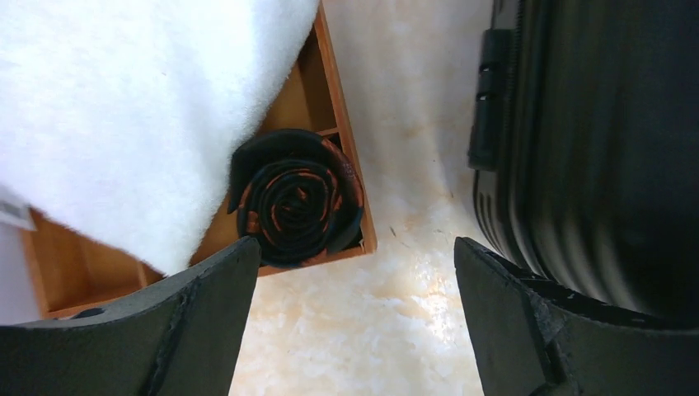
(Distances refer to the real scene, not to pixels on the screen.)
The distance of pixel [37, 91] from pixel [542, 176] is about 270 millimeters.
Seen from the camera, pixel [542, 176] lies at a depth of 153 millimeters.
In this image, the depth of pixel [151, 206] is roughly 214 millimeters.
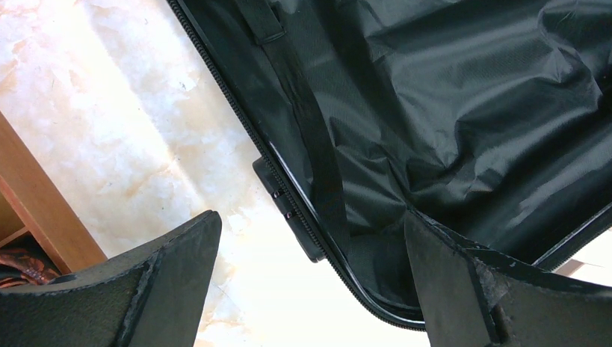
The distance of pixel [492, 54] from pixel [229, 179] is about 249 millimeters.
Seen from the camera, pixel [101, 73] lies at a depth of 272 millimeters.
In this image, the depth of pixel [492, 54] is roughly 268 millimeters.
